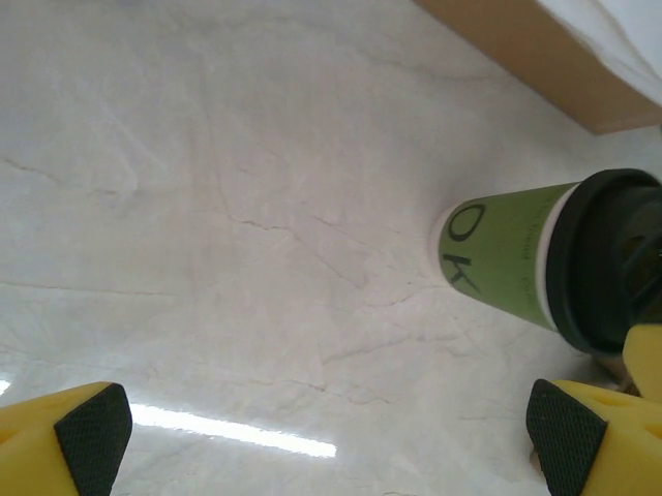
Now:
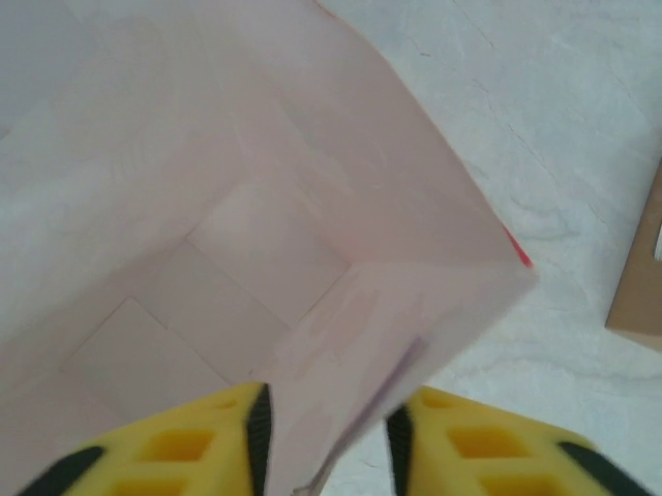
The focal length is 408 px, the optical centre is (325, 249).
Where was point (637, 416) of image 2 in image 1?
[445, 127]
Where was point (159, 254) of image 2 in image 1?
out of view
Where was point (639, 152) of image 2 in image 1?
out of view
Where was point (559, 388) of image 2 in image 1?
[346, 74]
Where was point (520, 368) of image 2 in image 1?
[289, 34]
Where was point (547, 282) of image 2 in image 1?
out of view
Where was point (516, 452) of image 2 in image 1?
on the gripper
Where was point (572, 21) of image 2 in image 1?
out of view
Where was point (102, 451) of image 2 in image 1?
on the gripper
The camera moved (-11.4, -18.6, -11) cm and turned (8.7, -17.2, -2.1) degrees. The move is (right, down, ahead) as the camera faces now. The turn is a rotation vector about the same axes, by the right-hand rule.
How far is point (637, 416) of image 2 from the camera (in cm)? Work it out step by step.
Same point in image 1: (445, 127)
Lens distortion: small
With the camera's turn undone = (445, 127) rotated by (-8.7, 17.2, 2.1) degrees = (593, 187)
Parallax in y = 187 - 416 = -229 px
Pixels from centre = 187 - 249 = -62 px
Depth = (focal length * move down - pixels from centre * move ahead) / parallax = (408 * (-18.6) - (-62) * (-11)) / (-229) = (-7588.8 - 682) / (-229) = -8270.8 / (-229) = 36.1 cm
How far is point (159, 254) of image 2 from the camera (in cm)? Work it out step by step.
Same point in image 1: out of view, so can't triangulate
Depth by eye: about 29.1 cm
